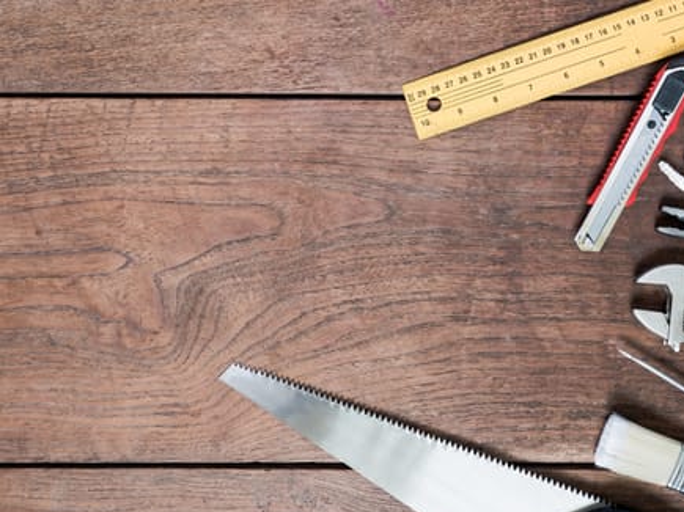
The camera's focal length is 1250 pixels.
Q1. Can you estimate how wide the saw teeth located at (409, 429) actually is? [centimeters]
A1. Approx. 0.4 centimeters

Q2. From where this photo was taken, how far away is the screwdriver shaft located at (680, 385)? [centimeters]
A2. Approx. 85.2 centimeters

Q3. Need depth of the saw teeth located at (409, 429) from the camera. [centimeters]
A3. Approx. 84.7 centimeters

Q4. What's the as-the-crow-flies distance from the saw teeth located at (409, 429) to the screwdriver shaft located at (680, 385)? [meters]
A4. Approx. 0.186 meters

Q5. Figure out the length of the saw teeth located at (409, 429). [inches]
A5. Approx. 10.5 inches

